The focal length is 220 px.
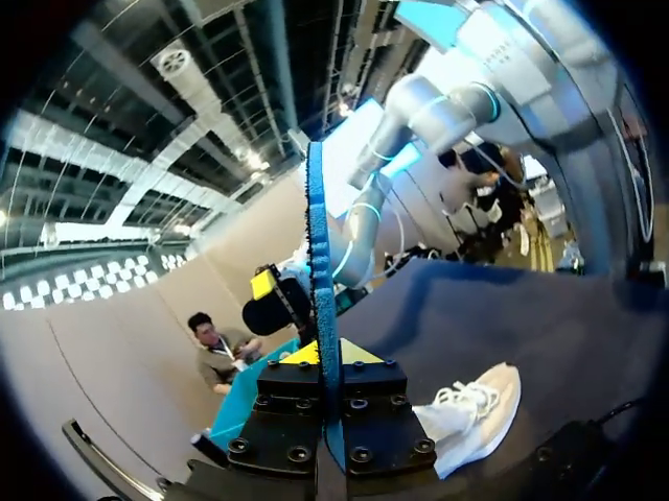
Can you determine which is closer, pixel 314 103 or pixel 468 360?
pixel 468 360

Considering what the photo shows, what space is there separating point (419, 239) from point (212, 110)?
465.1 centimetres

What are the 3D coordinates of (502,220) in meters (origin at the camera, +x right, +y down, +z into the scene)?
(1.719, -0.357, 1.731)

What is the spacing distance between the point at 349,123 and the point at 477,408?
6.361 ft

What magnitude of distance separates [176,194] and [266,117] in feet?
10.352

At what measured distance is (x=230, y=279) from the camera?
2566 mm

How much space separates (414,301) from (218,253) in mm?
2484

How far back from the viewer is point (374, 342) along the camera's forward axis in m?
0.672

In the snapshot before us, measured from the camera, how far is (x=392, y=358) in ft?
1.776

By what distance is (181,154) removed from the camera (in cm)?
374.9

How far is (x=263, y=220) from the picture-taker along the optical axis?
7.999 feet

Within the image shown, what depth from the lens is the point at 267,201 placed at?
7.882ft

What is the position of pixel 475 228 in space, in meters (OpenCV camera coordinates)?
(1.399, -0.275, 1.832)

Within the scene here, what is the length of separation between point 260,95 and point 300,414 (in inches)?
236.49

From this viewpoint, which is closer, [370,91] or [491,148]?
[491,148]

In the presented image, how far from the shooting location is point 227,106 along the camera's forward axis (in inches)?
150.66

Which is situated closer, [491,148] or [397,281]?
[397,281]

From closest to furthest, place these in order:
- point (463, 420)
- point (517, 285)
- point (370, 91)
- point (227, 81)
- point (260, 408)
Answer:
point (260, 408) → point (463, 420) → point (517, 285) → point (227, 81) → point (370, 91)

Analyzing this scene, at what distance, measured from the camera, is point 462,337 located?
1.411 feet

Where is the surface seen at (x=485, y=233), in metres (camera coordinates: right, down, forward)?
(1.548, -0.230, 1.839)

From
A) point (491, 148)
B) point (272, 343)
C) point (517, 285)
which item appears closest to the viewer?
point (517, 285)

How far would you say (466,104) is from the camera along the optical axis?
34.7 cm

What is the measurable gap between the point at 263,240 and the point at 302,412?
254.6 centimetres
